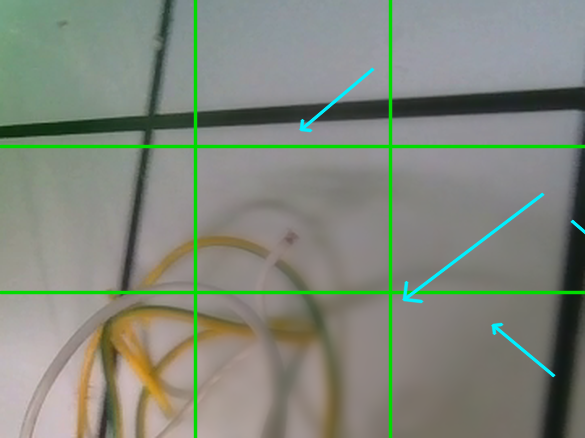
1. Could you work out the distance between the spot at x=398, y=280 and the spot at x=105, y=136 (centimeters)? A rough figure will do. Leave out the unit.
9
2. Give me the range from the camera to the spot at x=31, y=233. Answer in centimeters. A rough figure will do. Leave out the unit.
18
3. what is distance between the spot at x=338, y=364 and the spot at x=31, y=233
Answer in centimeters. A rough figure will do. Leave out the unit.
10
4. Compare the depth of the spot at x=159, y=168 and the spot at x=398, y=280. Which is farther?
spot at x=159, y=168
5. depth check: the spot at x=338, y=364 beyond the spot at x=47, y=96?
no
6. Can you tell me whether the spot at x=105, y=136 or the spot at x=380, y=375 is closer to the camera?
spot at x=380, y=375
